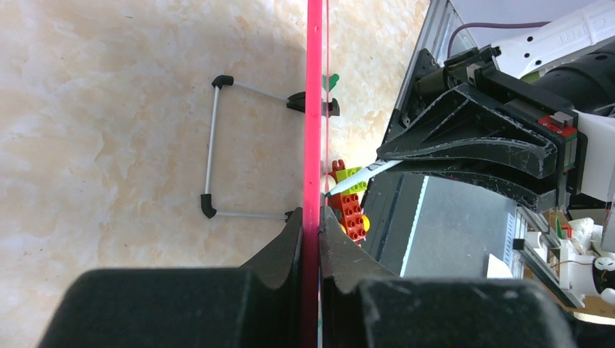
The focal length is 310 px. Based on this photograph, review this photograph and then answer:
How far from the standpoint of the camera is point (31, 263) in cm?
23.5

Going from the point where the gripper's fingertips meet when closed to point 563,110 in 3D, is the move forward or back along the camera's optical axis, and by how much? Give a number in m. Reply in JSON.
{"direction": "forward", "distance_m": 0.029}

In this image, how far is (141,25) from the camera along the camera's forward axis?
30.6 cm

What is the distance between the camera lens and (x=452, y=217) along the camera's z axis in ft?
2.024

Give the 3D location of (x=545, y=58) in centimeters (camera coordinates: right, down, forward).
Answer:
(33.0, -16.3, 43.8)

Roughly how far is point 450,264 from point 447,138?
0.437 m

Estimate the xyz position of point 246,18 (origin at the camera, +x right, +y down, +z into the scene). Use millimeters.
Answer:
(-81, -192, 385)

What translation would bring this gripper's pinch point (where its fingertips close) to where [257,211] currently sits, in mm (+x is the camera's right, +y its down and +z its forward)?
(-63, 23, 208)

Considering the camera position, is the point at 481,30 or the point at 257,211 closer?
the point at 257,211

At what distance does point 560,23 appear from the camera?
0.422 m

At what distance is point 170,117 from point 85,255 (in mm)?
143

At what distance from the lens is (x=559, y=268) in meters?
0.947

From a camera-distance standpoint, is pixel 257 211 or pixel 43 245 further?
pixel 257 211

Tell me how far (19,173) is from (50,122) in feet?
0.149

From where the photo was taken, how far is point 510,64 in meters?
0.459

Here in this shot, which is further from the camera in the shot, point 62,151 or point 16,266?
point 62,151

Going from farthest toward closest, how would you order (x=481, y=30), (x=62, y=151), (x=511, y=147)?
(x=481, y=30) > (x=62, y=151) > (x=511, y=147)

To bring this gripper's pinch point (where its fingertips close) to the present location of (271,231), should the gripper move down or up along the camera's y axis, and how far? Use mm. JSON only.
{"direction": "down", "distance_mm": 48}

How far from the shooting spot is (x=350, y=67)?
0.495 metres

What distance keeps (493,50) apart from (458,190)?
287 millimetres

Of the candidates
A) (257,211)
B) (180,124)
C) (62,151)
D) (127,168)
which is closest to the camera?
(62,151)

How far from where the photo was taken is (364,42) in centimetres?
52.7

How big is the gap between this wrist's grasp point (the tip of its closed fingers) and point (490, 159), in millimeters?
136

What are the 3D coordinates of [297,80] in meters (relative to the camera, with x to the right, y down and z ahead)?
(-0.020, -0.125, 0.422)

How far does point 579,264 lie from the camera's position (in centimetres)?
93.7

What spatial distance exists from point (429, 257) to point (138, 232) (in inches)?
18.28
